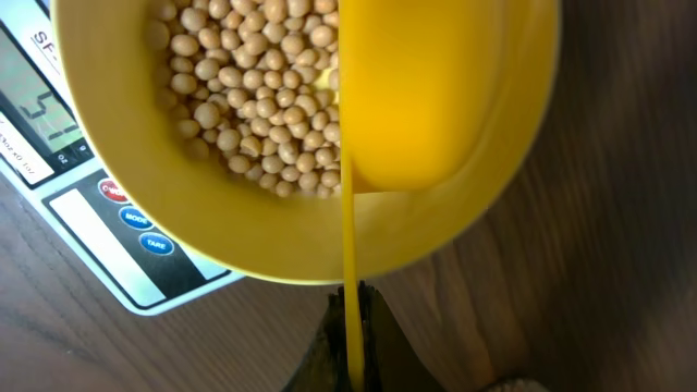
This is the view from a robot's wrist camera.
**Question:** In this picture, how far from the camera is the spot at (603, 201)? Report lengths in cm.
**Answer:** Around 21.3 centimeters.

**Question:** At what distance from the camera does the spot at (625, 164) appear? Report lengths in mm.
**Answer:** Its depth is about 206 millimeters.

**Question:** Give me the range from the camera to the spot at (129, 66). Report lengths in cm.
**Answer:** Estimated at 12.4 centimeters.

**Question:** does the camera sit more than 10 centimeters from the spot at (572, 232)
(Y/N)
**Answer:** Y

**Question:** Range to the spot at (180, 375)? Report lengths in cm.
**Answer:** It's about 21.1 centimeters away.

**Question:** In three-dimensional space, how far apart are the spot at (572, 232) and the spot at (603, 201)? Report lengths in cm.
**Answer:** 2.6 centimeters

